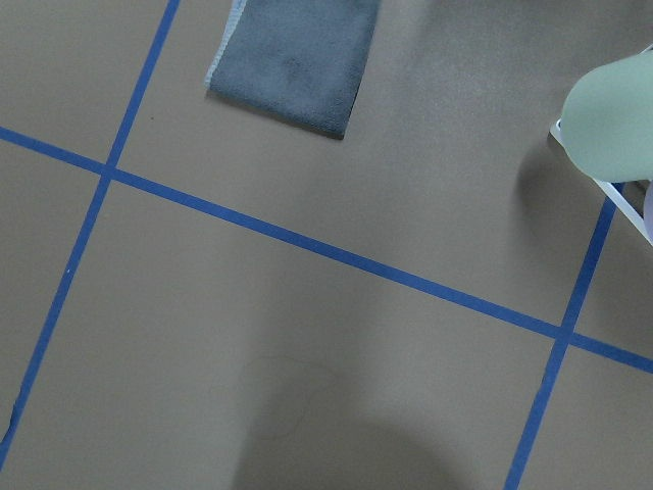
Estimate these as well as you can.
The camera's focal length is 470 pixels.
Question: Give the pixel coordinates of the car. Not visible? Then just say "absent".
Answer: absent

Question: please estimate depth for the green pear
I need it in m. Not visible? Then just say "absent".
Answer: absent

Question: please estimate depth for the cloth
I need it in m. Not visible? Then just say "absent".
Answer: about 0.390 m

